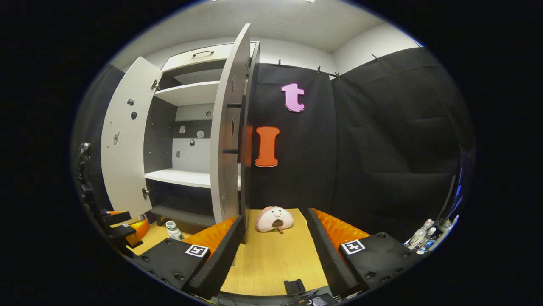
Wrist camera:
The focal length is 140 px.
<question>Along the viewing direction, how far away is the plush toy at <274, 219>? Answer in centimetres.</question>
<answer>64.7 cm</answer>
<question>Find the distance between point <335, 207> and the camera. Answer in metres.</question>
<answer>0.947 m</answer>
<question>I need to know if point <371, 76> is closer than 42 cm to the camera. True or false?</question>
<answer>false</answer>
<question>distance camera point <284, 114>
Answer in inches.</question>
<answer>38.1 in</answer>
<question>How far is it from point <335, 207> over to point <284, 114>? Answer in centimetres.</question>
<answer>92.5 cm</answer>
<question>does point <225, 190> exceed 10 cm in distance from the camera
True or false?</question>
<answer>true</answer>
